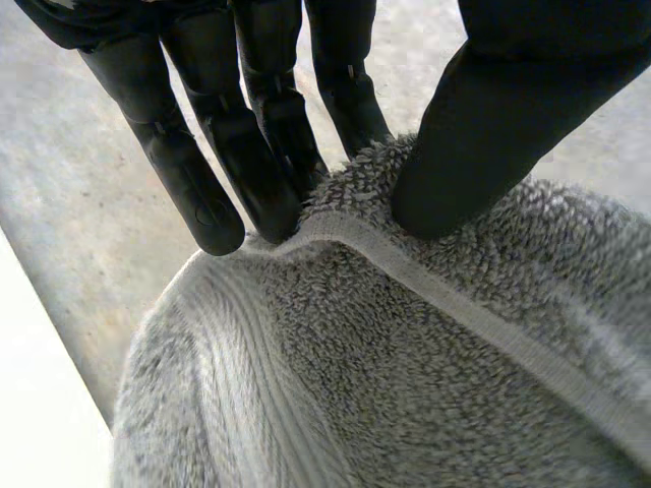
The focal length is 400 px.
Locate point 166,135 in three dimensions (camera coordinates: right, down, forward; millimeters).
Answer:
(-49, -34, 122)

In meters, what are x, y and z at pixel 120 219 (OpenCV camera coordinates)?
(-0.313, -0.043, 0.604)

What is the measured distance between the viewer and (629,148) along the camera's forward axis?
70.0 cm

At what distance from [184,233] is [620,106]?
798mm

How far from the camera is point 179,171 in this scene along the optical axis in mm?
122

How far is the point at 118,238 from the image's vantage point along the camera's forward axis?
597 millimetres

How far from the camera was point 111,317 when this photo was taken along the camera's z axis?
573 millimetres

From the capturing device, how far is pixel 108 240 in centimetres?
59.6

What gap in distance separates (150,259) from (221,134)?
52.0cm

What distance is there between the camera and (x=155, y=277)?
1.920 ft

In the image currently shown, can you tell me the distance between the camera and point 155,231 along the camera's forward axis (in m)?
0.60

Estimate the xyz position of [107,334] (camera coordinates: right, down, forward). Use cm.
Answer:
(-31.4, 12.6, 56.8)

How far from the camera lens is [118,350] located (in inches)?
22.20

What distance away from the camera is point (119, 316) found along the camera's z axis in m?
0.57
